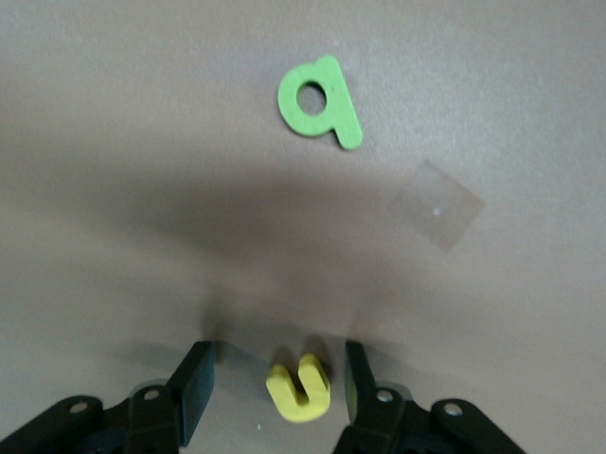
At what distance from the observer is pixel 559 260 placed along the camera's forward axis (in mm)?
141

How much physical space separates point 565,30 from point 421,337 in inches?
4.86

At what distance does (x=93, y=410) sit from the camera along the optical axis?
0.105 m

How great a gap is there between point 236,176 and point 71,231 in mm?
73

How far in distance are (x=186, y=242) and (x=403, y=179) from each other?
8.9 centimetres

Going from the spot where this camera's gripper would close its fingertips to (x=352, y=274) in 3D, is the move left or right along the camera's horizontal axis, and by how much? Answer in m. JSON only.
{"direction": "right", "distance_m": 0.030}

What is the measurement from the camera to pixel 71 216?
0.148 m

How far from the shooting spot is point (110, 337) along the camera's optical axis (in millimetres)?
158

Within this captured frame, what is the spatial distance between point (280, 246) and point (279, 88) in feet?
0.194

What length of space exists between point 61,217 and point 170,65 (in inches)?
3.00

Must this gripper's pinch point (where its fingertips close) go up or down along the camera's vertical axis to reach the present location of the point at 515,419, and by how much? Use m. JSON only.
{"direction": "down", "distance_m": 0.022}

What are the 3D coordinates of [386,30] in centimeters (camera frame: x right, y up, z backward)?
(2.9, 7.0, -12.9)

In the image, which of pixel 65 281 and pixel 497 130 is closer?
pixel 497 130

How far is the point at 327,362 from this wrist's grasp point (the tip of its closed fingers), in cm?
2.2

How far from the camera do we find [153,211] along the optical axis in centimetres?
14.6

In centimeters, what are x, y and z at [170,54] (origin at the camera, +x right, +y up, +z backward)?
(-5.0, 6.4, -13.4)

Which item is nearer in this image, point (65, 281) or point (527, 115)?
point (527, 115)

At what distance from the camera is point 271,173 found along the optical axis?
0.462ft

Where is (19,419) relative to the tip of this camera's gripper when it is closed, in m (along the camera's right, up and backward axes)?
(-0.122, -0.029, -0.005)

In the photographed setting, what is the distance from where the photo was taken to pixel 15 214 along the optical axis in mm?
149

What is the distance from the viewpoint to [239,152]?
0.459 feet

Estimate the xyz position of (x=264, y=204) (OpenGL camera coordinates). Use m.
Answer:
(-0.016, 0.009, -0.143)

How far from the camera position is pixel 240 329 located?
154mm

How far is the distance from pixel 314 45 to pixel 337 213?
0.062 m
